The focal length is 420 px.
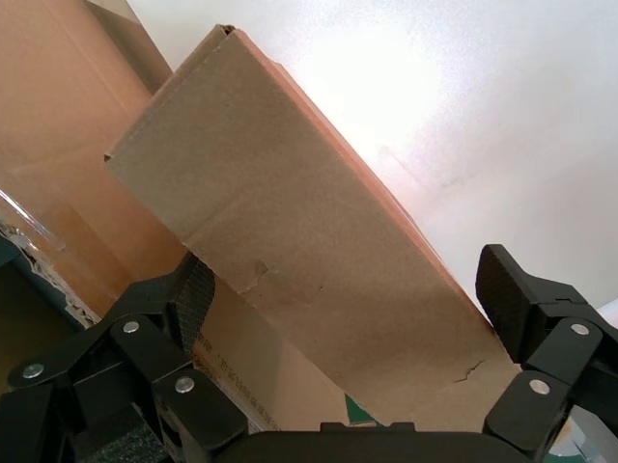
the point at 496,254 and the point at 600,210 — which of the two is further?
the point at 600,210

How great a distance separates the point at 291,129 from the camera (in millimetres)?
112

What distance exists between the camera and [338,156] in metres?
0.115

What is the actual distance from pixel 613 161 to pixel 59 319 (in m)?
0.606

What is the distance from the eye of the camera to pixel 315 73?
314 millimetres

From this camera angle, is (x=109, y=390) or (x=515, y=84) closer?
(x=109, y=390)

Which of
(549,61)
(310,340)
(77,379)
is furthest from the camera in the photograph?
(549,61)

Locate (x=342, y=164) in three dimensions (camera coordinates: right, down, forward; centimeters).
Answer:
(0.9, -1.8, 11.6)

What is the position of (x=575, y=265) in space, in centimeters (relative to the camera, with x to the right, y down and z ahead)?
(26.0, 3.4, 39.9)

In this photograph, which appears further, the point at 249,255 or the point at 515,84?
the point at 515,84

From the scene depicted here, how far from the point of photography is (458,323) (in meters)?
0.136

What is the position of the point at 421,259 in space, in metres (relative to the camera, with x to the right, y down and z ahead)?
(0.034, 0.009, 0.127)

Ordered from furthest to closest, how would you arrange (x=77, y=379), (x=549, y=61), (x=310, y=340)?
(x=549, y=61) → (x=310, y=340) → (x=77, y=379)

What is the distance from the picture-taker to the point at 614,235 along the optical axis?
0.390 meters

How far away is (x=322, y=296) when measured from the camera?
0.436 feet

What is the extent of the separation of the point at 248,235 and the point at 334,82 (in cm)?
22.7

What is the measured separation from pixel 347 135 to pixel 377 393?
0.759 ft

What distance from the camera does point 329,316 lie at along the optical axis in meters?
0.136

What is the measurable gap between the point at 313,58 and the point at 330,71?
16mm

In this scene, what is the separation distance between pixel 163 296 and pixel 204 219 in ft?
0.083

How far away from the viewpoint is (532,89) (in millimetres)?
332

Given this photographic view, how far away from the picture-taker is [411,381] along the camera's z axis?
0.146m

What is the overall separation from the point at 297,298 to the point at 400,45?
0.817 ft
